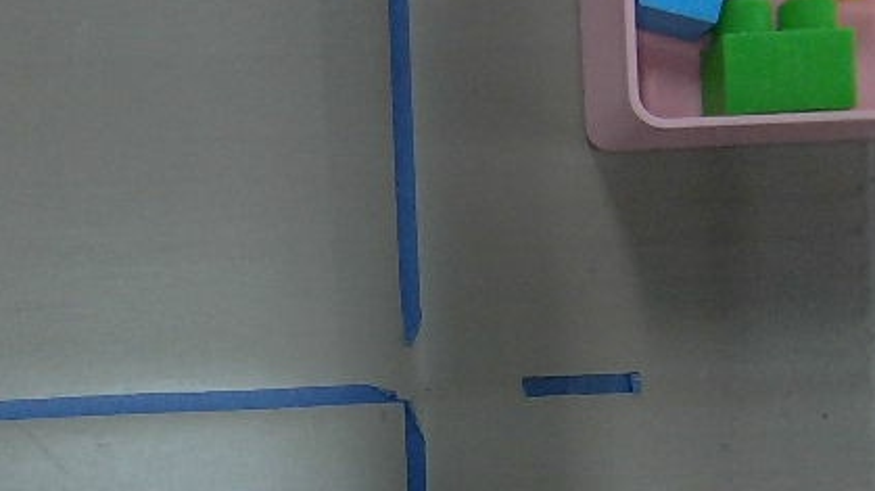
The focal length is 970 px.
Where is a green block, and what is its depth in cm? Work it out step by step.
Position in the image: (798, 65)
Edges: (703, 55), (855, 49)
Size in the image = sqrt((855 - 703)**2 + (55 - 49)**2) = 152 px
Real size ~ 6.9 cm
Depth = focal length * real size / size in the image = 970 * 6.9 / 152 = 44.0 cm
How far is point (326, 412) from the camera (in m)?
0.489
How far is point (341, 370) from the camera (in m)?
0.489
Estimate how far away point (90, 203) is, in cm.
48.1
